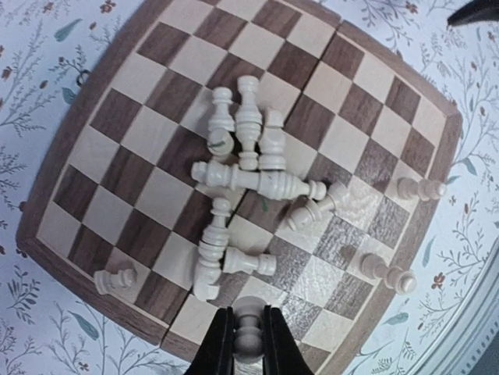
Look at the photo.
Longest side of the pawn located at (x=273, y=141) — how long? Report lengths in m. 0.036 metres
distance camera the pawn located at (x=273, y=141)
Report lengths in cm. 15.2 centimetres
